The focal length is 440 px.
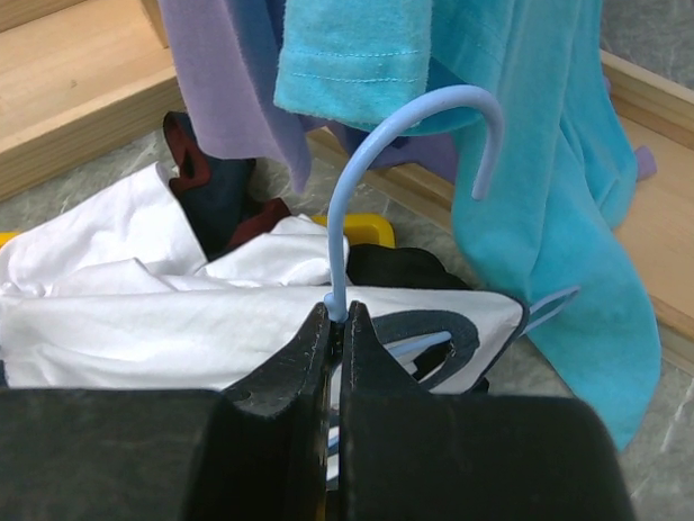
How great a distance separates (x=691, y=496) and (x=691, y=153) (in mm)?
319

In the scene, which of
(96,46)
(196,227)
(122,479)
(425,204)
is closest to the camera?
(122,479)

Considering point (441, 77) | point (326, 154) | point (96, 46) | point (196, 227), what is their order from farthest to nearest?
point (96, 46) > point (326, 154) > point (196, 227) > point (441, 77)

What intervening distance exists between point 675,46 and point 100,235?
63.2 cm

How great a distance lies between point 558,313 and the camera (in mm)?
321

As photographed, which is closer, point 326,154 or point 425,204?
point 425,204

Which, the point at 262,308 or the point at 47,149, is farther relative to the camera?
the point at 47,149

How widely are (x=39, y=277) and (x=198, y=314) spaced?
0.17 m

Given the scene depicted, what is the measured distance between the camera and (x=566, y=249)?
308 millimetres

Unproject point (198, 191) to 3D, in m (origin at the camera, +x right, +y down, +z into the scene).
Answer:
(-0.113, -0.053, 0.340)

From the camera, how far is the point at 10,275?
33.1 centimetres

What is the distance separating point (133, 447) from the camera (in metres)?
0.03

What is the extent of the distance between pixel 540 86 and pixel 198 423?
249 millimetres

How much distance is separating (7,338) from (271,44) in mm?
230

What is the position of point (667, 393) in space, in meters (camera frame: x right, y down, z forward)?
(0.264, 0.109, 0.355)

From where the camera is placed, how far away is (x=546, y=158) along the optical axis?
263 mm

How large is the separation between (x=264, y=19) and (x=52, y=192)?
365 mm

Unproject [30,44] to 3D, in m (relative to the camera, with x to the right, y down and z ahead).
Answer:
(-0.358, -0.245, 0.503)

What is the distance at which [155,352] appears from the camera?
0.812ft

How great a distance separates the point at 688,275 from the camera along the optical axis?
386mm

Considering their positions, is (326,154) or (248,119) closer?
(248,119)

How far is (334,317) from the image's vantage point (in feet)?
0.42

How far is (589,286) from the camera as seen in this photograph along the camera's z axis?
31.1 centimetres
